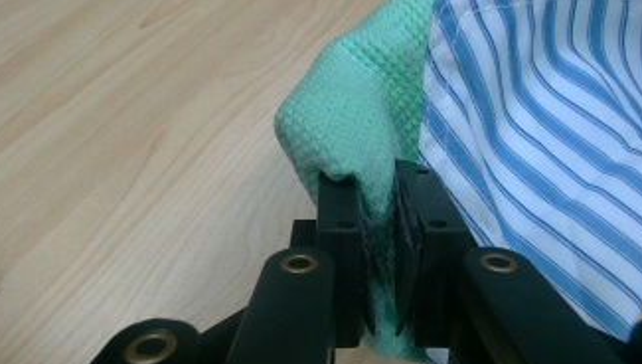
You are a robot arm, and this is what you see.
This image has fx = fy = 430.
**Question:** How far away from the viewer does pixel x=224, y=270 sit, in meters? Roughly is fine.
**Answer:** 0.20 m.

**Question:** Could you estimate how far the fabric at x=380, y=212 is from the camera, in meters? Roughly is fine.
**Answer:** 0.10 m.

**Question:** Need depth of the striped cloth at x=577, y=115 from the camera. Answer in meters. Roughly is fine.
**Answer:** 0.12 m.

